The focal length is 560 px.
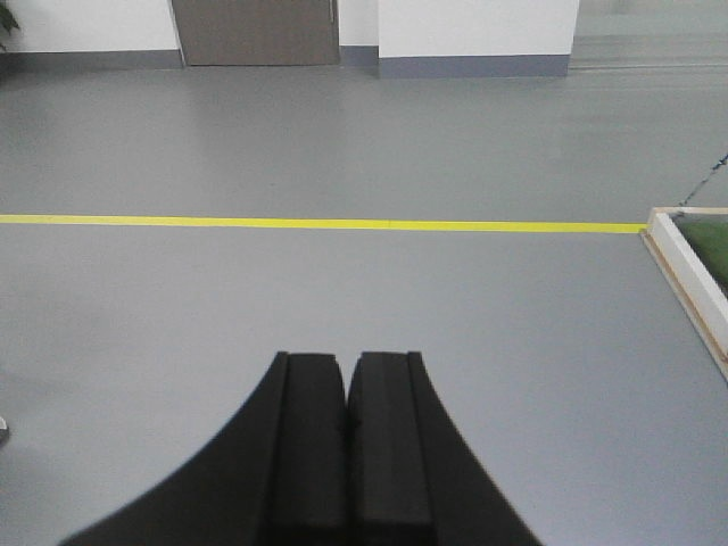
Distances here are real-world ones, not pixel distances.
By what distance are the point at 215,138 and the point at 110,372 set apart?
53.36 inches

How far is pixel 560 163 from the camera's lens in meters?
2.074

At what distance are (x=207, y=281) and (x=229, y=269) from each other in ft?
0.246

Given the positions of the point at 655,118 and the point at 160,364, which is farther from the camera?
the point at 655,118

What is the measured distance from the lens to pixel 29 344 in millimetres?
1427

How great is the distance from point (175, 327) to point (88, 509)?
48.8 centimetres

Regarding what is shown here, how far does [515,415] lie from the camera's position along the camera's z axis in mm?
1164

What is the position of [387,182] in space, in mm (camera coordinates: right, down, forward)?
(135, -234, 2028)

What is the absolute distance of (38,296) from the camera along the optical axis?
1.585m

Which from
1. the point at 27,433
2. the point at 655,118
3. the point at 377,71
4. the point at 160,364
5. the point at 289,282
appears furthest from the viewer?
the point at 377,71

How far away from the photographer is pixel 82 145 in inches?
96.56

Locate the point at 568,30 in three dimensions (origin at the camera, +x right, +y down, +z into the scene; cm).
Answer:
(105.5, -105.0, 273.8)

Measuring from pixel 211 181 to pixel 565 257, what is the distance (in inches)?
50.13

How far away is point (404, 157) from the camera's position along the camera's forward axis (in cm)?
219.1

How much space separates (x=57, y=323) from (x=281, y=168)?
982 mm

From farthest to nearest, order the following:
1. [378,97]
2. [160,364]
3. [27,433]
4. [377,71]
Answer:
[377,71] → [378,97] → [160,364] → [27,433]

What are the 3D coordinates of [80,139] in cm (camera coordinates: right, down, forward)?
(-119.5, -47.9, 251.6)

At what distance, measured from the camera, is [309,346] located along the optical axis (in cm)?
132.7

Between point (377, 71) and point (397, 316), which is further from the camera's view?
point (377, 71)

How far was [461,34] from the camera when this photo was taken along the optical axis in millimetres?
2805

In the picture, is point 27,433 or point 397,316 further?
point 397,316

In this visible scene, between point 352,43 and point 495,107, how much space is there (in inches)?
38.89

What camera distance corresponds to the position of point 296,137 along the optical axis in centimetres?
240.8
